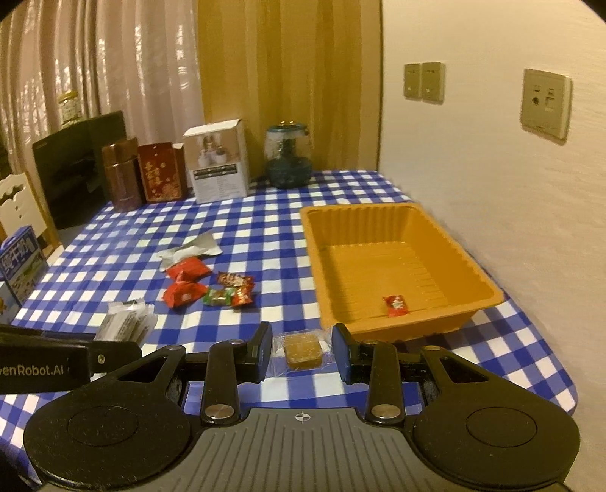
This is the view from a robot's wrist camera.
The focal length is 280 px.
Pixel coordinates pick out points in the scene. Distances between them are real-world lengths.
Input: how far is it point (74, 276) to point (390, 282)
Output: 0.578 m.
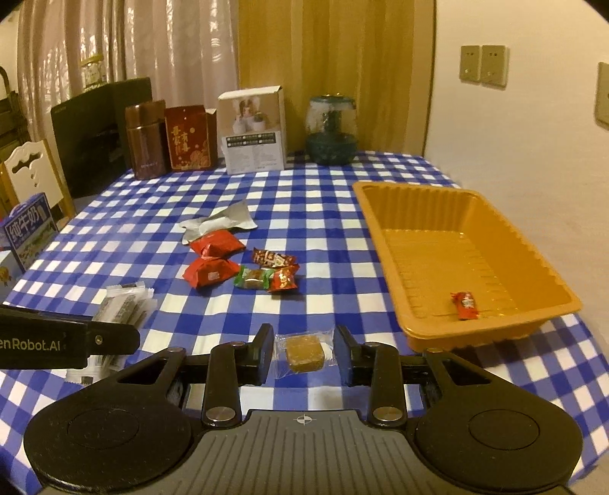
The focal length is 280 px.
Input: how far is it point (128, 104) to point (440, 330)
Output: 1.027 m.
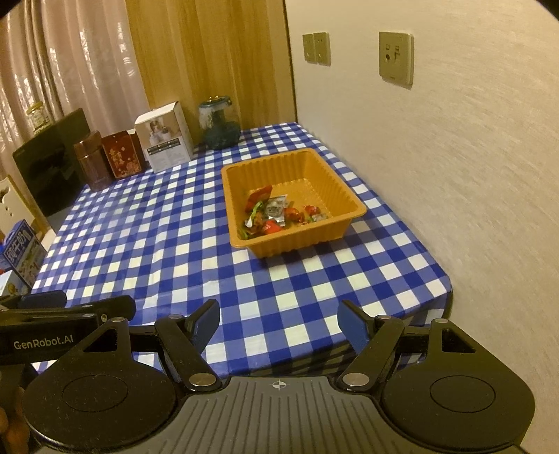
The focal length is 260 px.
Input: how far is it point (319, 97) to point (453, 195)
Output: 0.507 m.
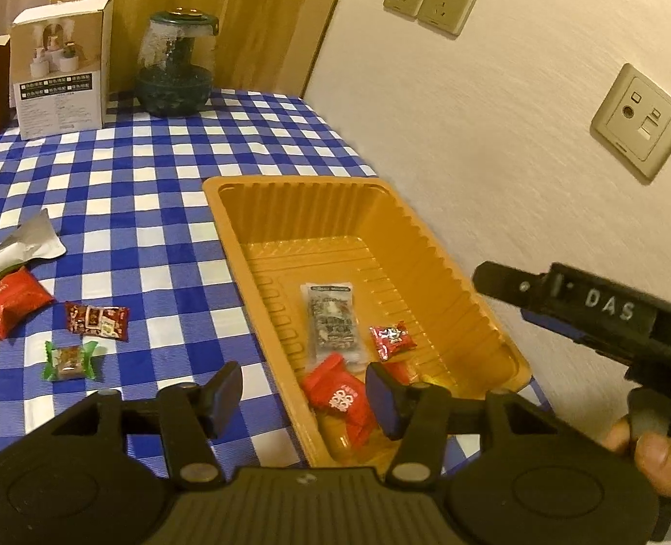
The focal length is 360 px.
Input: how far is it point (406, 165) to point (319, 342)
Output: 0.329 m.
